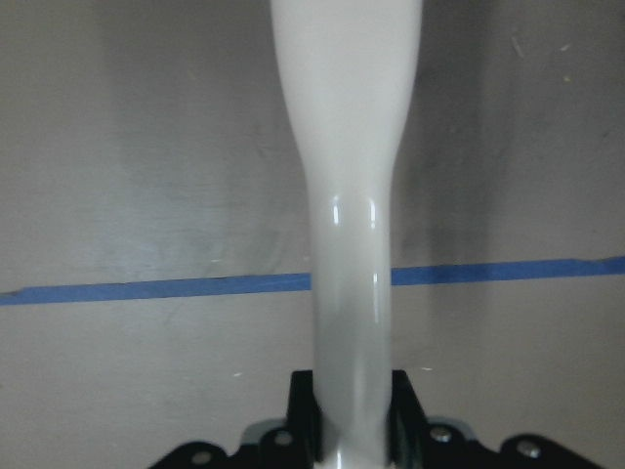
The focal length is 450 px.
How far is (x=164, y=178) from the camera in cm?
21.9

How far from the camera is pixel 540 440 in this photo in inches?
4.16

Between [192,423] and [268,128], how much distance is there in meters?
0.177

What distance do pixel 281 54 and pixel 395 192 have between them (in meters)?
0.121

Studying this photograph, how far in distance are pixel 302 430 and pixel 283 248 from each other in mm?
120

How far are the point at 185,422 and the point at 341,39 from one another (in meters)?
0.240

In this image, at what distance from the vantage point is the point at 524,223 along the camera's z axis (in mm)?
222

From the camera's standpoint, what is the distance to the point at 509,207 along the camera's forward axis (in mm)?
219

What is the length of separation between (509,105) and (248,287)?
6.03 inches

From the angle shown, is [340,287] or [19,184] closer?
[340,287]

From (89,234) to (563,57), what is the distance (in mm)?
239

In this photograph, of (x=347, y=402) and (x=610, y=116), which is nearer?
(x=347, y=402)

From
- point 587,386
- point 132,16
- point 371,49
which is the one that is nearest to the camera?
point 371,49

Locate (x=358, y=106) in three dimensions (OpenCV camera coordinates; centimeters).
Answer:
(1.0, -3.0, 10.5)

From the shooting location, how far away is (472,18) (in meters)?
0.193

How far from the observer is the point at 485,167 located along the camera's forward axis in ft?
0.700

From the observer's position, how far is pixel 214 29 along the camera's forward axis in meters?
0.197

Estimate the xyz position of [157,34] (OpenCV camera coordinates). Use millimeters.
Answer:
(-68, -88, 199)

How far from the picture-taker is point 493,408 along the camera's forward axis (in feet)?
0.844

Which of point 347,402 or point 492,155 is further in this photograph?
point 492,155

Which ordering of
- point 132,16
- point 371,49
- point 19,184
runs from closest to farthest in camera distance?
1. point 371,49
2. point 132,16
3. point 19,184

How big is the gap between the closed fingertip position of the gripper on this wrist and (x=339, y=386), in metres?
0.044

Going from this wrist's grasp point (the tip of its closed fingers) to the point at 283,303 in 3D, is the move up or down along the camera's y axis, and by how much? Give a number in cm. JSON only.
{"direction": "up", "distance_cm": 2.2}

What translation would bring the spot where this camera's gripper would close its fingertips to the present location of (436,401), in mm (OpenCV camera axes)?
(57, 36, 96)

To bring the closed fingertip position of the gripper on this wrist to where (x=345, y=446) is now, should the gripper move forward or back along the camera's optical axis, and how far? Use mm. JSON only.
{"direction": "back", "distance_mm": 35}

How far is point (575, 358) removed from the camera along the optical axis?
0.804ft

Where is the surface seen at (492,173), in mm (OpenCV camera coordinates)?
(85, -30, 214)
